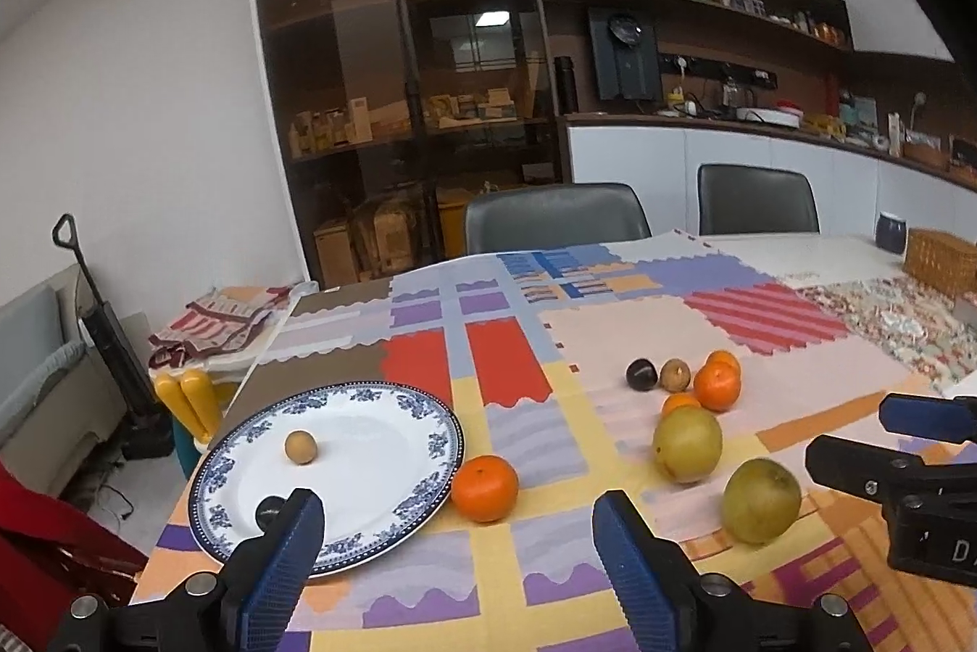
What is the true 3D distance from the item at <484, 487> to the plate at <390, 467> in centimetres? Digits only.
Answer: 9.1
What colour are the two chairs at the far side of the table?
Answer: Dark grey
Quick one: the item at <484, 487> or the plate at <390, 467>, which is farther out from the camera?
Answer: plate
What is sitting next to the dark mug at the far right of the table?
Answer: A brown woven basket is next to the dark mug.
What's the item at <484, 487>'s width in centimetres? Digits only.
Answer: 4.0
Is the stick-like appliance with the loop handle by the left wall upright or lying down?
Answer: Upright, leaning slightly
